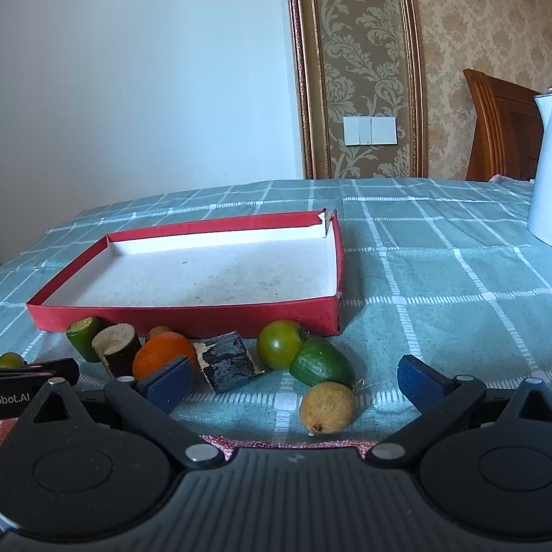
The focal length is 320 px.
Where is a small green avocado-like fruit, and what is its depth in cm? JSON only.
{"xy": [322, 367], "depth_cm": 18.0}
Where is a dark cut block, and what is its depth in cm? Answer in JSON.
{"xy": [231, 367], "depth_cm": 18.3}
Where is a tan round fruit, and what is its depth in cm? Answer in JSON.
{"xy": [327, 407], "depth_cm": 15.3}
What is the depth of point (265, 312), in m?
0.22
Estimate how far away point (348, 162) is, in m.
0.90
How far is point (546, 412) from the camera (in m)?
0.06
